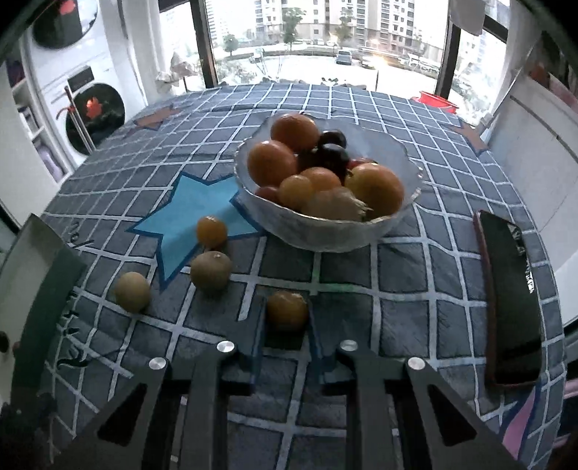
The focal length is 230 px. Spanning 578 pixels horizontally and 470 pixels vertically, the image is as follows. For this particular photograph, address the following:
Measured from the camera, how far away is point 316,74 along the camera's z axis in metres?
1.563

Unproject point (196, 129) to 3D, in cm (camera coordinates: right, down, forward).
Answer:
(-13.3, -15.5, 28.3)

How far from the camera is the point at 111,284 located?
137 millimetres

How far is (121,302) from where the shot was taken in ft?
0.372

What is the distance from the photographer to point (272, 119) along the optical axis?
163 millimetres

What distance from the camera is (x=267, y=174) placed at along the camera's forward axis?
140 mm

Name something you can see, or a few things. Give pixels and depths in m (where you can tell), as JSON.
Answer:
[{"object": "glass bowl", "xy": [409, 172]}, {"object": "dark phone-like slab", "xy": [510, 297]}, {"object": "small orange fruit", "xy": [287, 310], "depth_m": 0.109}]

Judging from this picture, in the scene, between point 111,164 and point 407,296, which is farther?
point 111,164

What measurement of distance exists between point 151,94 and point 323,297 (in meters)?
1.857

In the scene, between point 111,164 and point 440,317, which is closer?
point 440,317

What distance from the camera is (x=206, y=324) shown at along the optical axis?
0.399ft

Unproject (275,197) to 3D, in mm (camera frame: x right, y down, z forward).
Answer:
(-8, -22, 131)

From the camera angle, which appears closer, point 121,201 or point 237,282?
point 237,282

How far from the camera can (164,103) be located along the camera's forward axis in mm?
409

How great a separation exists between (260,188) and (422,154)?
8.47 inches

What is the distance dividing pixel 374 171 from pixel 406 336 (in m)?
0.096

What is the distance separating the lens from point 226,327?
0.396 ft

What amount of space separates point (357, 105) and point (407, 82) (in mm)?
1790
